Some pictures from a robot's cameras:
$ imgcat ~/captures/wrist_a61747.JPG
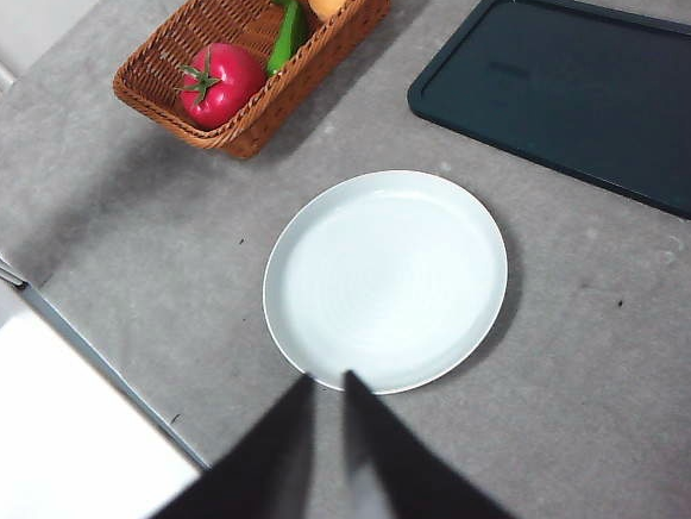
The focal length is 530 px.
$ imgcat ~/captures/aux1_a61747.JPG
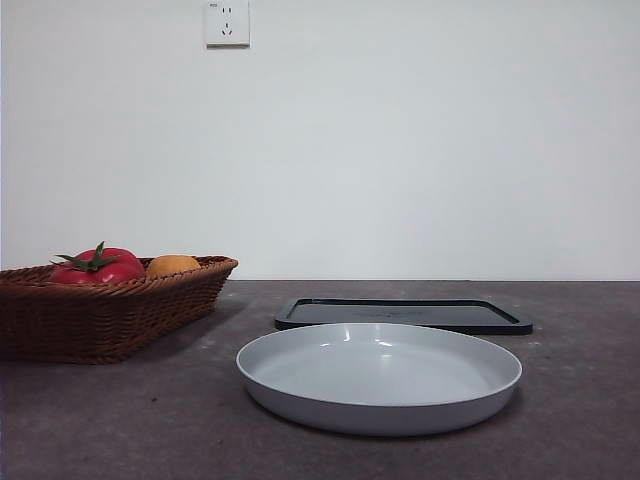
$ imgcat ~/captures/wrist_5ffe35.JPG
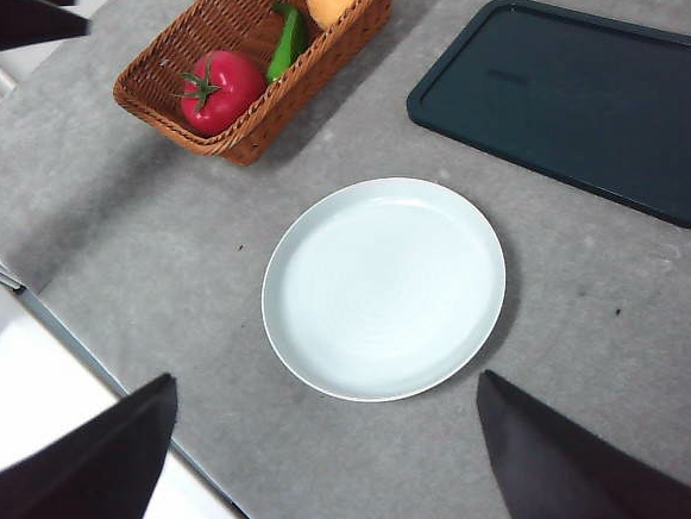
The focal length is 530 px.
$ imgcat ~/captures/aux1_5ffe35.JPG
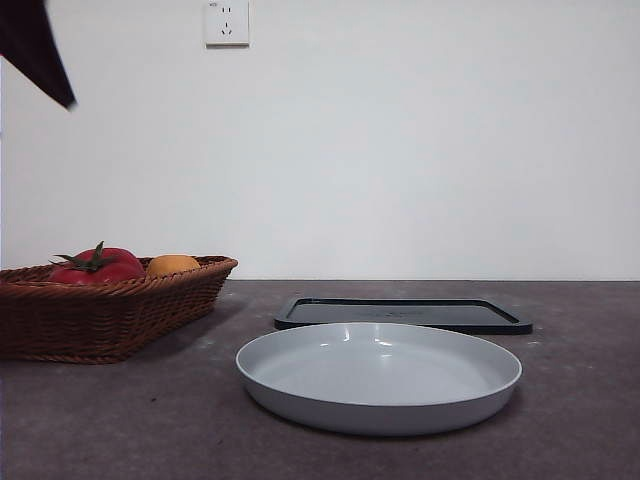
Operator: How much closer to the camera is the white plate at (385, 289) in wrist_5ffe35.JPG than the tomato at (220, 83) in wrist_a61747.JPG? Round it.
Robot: 8 centimeters
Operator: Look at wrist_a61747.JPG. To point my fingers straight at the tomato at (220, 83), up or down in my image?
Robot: up
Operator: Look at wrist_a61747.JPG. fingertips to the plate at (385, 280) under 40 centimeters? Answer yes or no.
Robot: yes
